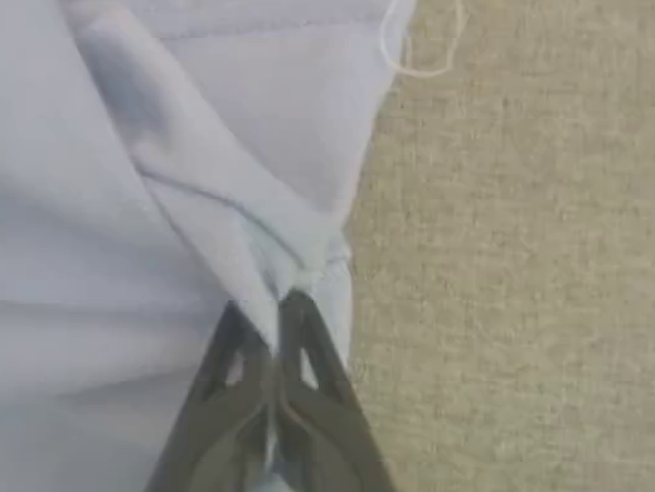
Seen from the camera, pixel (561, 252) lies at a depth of 14 cm.
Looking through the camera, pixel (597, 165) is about 15 cm away.
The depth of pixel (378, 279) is 14 cm.
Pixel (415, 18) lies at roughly 14 cm from the camera.
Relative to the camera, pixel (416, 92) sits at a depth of 14 cm.
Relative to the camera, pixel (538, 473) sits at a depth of 14 cm.
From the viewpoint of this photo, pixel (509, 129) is 14 cm away.
